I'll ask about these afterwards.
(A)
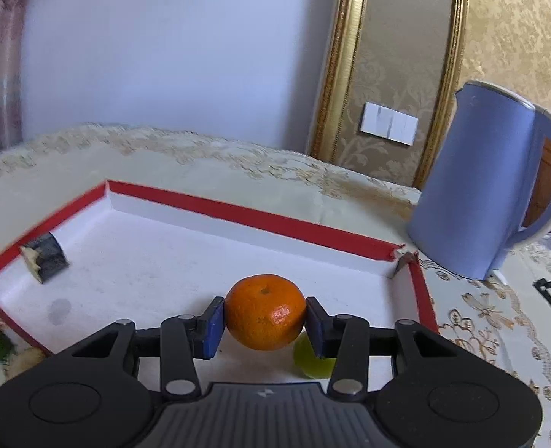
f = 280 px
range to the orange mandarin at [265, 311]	12.0cm
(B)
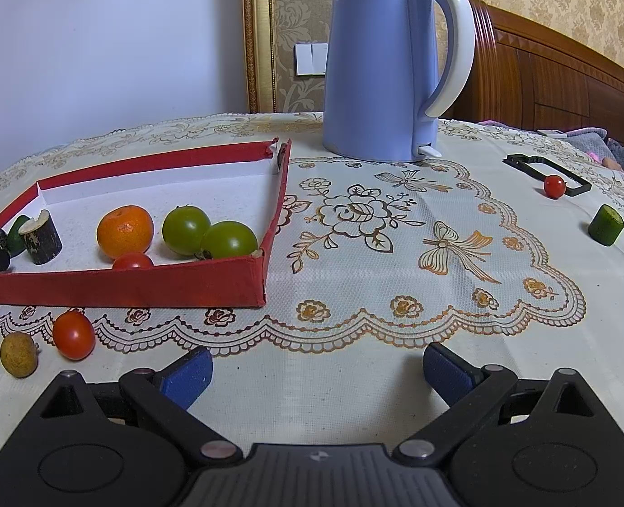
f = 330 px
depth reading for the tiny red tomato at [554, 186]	30.1cm
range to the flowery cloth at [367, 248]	23.0cm
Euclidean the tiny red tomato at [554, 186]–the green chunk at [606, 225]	8.8cm
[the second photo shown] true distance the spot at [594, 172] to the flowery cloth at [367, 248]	48.1cm
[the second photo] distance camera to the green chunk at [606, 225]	22.6cm
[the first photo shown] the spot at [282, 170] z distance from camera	47.2cm
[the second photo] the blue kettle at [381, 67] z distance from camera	31.8cm
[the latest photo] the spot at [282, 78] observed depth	79.9cm
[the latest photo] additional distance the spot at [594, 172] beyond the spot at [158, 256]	17.7cm
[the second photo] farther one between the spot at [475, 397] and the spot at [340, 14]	the spot at [340, 14]
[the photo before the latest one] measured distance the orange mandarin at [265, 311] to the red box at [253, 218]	14.4cm
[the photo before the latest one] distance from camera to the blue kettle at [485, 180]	25.0cm
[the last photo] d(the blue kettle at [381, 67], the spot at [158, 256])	28.7cm
